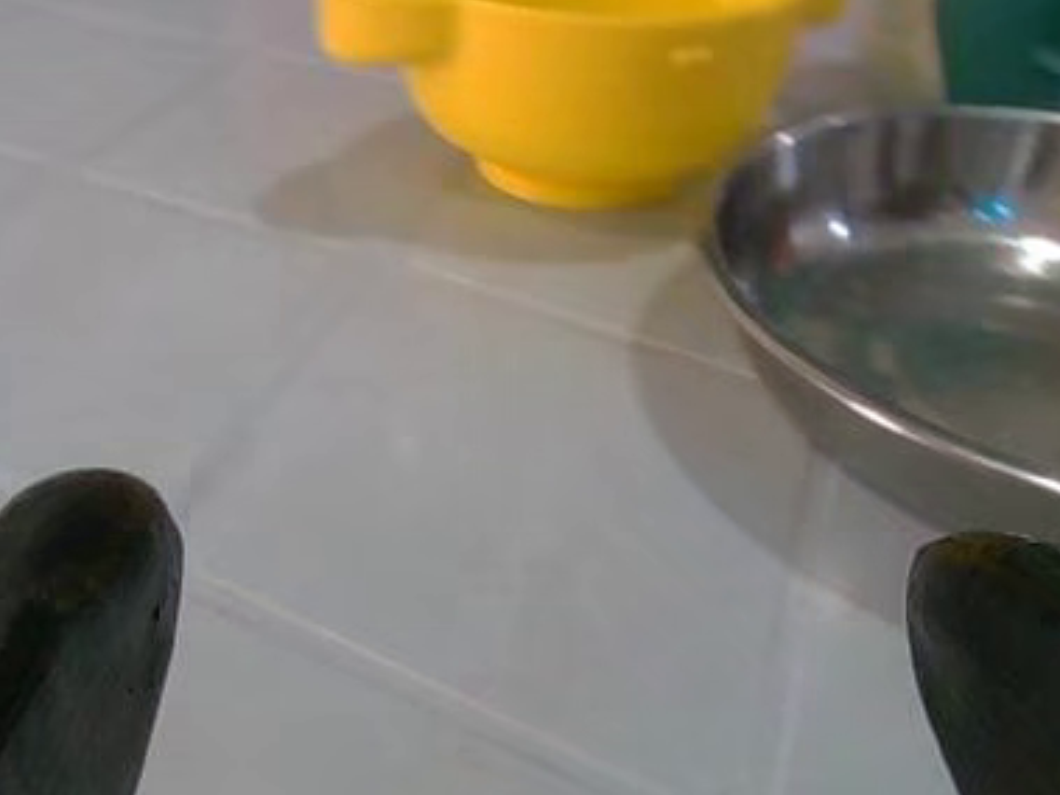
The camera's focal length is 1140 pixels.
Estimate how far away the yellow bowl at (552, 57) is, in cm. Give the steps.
Real size ≈ 10.8 cm
Opposite edges: (334, 57), (787, 57)
Apparent size = 787 - 334 = 453 px
Distance from the camera = focal length * real size / apparent size = 1140 * 10.8 / 453 = 27.2 cm
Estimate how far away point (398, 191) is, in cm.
31.1
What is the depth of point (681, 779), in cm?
16.8
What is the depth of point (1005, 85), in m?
0.32
